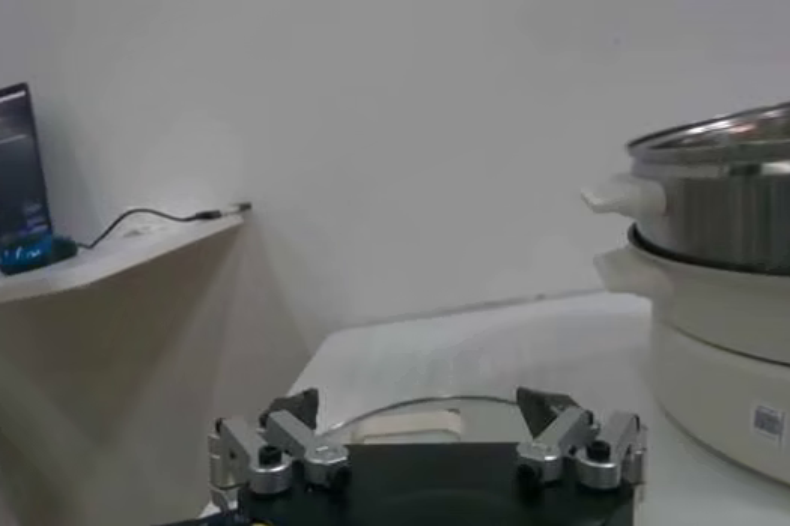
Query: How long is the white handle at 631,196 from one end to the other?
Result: approx. 5.9cm
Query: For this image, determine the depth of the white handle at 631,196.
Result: approx. 33.5cm
